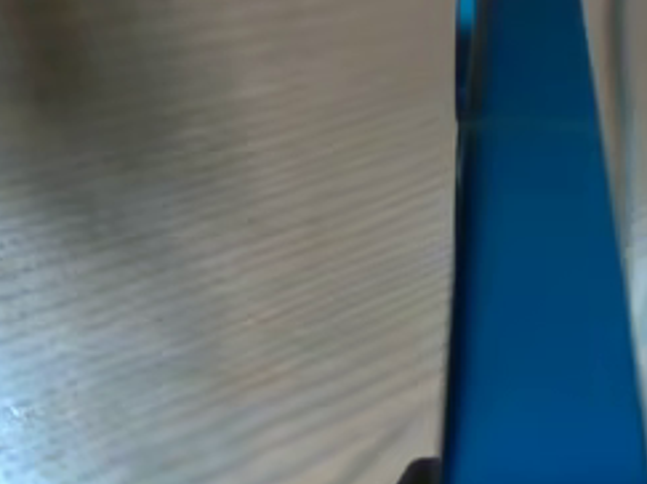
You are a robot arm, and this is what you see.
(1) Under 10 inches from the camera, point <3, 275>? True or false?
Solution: true
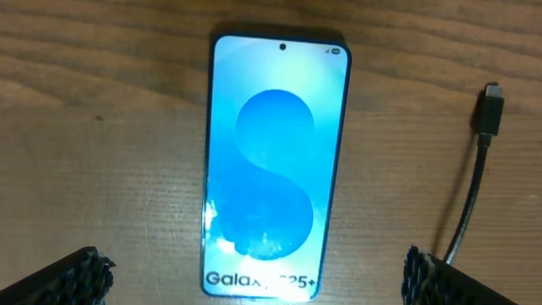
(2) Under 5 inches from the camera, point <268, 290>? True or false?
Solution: false
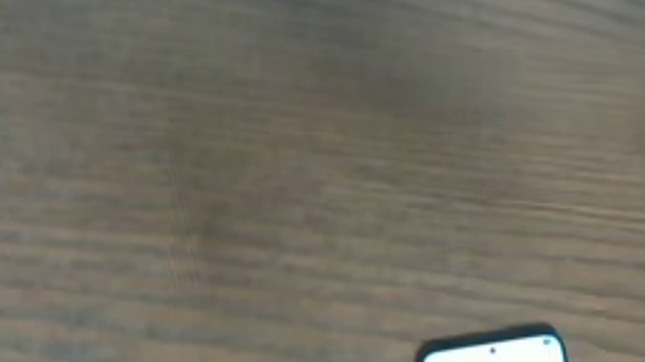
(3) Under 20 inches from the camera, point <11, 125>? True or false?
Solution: true
